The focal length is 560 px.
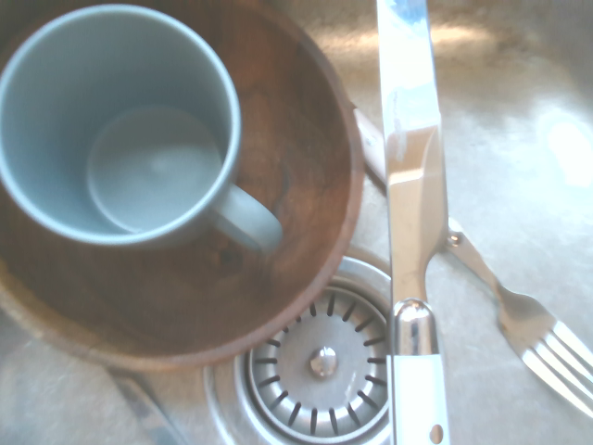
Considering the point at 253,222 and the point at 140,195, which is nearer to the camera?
the point at 253,222

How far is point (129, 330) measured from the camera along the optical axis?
24.7cm

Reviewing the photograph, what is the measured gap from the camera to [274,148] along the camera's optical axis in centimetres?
29.0

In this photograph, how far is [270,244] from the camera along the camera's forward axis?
0.705 ft

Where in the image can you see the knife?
[410, 222]

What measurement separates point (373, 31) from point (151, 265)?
173 millimetres

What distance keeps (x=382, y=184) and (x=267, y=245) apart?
0.10m

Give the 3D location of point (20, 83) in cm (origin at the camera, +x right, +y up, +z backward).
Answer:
(-9.9, 4.8, -20.4)

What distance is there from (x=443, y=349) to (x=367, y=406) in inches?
1.87

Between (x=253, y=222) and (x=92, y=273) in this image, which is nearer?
(x=253, y=222)

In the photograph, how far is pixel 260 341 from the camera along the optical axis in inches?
9.00

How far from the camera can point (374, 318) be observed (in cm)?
29.0

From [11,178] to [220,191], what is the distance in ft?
0.23

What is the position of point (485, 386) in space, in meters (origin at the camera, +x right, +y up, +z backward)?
(0.093, -0.084, -0.281)

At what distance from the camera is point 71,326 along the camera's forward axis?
23.1 centimetres

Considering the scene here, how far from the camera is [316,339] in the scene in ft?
0.95

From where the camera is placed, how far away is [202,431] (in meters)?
0.27
